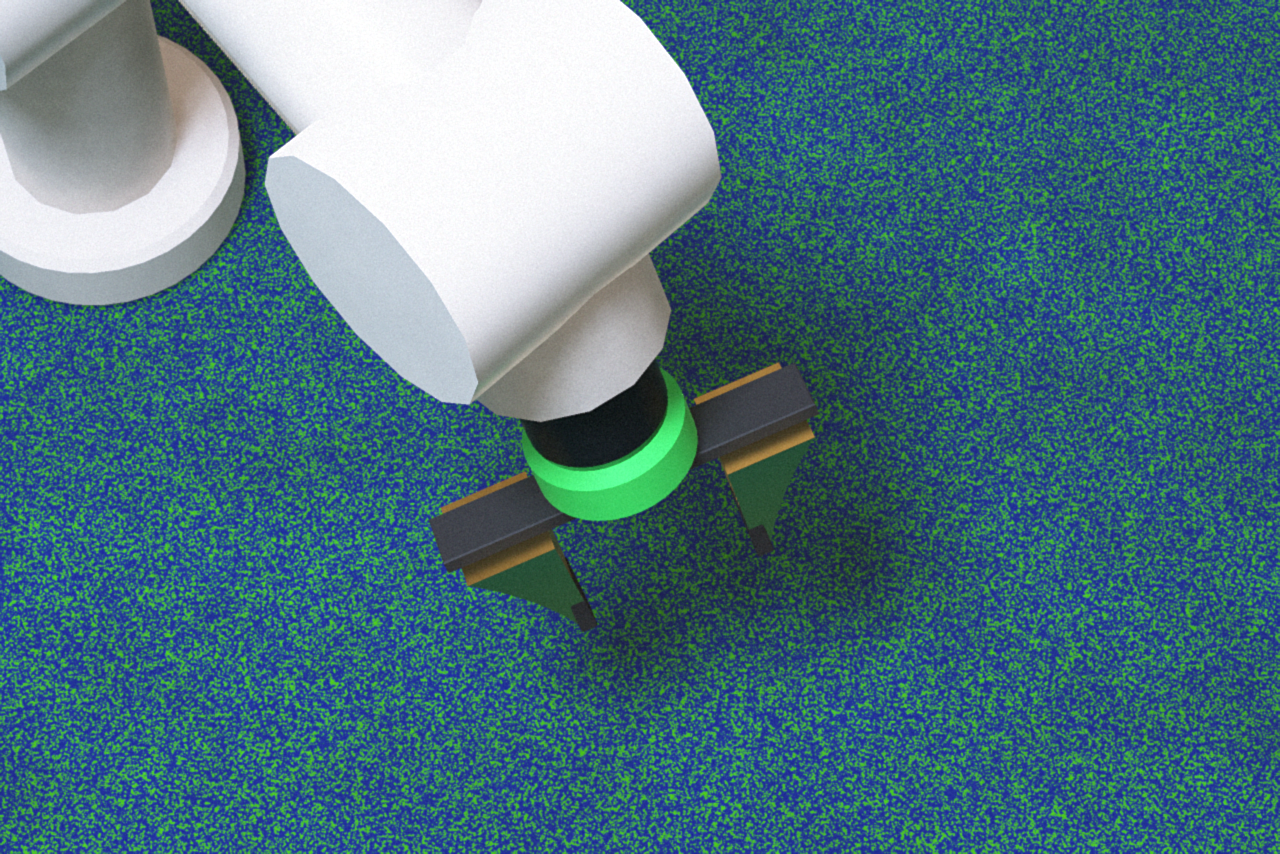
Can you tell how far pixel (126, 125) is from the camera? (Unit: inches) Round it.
about 45 inches
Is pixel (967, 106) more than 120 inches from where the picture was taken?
no
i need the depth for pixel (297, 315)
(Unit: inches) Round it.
about 47 inches
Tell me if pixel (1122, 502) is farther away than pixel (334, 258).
yes
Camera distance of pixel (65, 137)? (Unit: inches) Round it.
about 45 inches
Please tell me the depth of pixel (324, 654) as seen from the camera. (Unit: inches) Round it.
about 45 inches
